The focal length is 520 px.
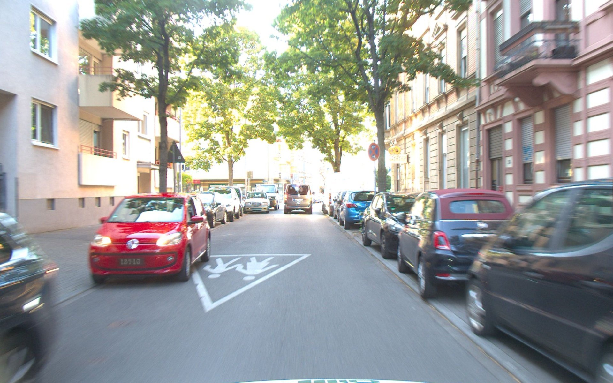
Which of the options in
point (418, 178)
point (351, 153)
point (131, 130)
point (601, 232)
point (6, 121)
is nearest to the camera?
point (601, 232)

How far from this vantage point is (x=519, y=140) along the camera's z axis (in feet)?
52.0

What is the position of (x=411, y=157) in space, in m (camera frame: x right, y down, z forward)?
(5.82, -1.72, 30.07)

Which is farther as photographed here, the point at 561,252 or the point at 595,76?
the point at 595,76

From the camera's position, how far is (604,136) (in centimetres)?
1121

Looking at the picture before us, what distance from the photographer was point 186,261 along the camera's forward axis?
28.4 feet

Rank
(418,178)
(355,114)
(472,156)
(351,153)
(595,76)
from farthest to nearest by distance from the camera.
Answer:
(351,153) > (355,114) > (418,178) > (472,156) > (595,76)

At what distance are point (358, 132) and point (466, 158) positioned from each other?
16.3 m

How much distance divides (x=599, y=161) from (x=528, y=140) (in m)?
4.17

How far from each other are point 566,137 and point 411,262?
6.86 meters

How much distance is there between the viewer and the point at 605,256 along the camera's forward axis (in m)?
3.43

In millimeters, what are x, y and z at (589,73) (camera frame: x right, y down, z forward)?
(6373, -2520, 11834)

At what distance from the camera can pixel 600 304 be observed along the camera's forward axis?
3430mm

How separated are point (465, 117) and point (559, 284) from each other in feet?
57.4

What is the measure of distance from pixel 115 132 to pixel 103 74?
2.51m

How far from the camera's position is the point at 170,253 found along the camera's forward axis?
8457 mm

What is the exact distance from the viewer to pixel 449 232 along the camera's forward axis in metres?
6.97

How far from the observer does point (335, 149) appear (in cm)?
3646

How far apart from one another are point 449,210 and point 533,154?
898 centimetres

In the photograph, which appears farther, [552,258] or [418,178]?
[418,178]

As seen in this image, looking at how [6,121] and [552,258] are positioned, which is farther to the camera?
[6,121]

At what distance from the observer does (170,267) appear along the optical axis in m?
8.43

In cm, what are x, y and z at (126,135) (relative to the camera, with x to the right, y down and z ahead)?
(-905, -246, 2524)
